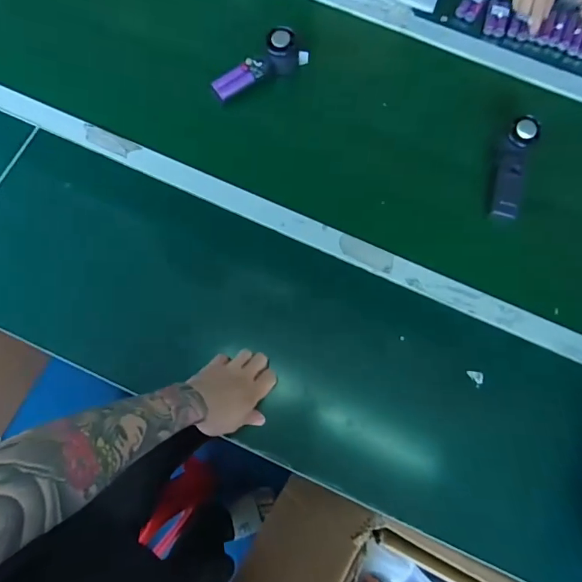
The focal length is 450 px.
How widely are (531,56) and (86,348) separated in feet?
3.336

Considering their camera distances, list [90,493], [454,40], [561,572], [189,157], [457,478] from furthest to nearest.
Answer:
[189,157] → [457,478] → [454,40] → [561,572] → [90,493]

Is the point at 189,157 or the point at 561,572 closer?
the point at 561,572

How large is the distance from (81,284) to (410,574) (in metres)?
0.791

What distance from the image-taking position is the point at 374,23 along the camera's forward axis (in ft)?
2.670

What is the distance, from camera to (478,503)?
31.26 inches

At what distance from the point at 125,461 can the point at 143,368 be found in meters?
0.627

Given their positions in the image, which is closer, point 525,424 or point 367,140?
point 525,424

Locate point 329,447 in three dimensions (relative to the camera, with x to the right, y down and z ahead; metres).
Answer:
(0.086, 0.350, 1.018)

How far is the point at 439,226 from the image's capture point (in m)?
0.744

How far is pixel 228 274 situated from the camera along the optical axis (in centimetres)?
99.8

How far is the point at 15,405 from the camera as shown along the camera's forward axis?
3.827ft

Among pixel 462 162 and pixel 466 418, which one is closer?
pixel 462 162

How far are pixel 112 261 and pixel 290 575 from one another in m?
0.658

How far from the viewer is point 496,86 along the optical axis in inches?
26.74

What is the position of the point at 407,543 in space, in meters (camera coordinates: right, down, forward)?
(0.155, 0.335, 0.603)

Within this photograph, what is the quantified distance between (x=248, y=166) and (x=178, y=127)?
16.8cm

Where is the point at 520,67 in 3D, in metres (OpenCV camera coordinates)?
(0.404, -0.395, 0.775)

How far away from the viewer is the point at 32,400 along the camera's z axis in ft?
3.916

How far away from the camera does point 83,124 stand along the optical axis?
735mm

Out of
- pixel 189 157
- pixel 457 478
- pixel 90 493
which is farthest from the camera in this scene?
pixel 189 157

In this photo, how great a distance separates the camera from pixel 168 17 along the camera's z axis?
34.32 inches

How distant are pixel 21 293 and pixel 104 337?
0.178 meters
